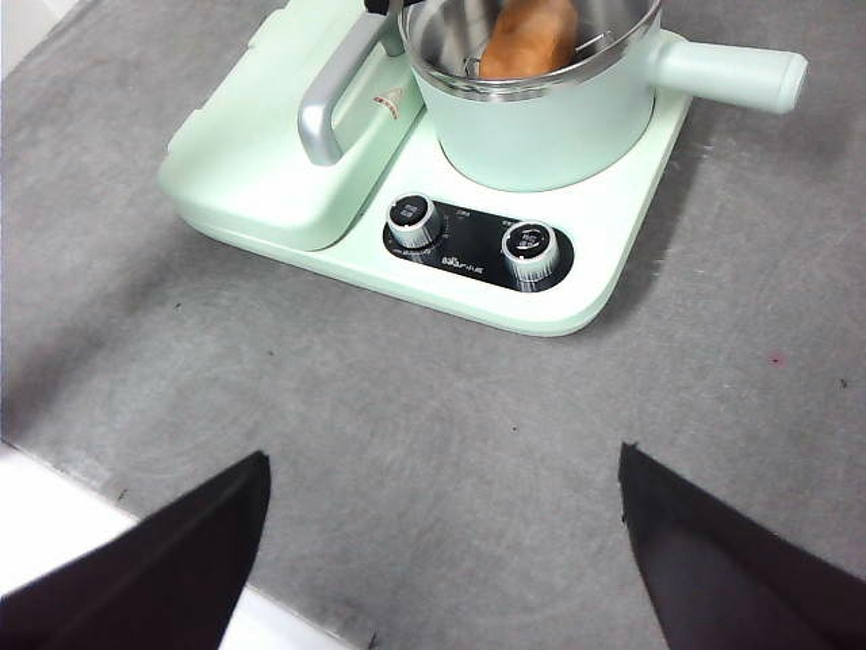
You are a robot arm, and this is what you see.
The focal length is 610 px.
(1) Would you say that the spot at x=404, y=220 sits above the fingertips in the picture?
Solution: yes
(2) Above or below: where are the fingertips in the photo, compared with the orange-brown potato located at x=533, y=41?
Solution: below
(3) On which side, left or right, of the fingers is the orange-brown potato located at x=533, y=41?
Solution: right
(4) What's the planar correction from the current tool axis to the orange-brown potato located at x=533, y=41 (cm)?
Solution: right by 5.4 / up by 9.7
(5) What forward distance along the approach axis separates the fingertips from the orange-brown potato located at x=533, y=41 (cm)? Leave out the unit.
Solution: 30.6
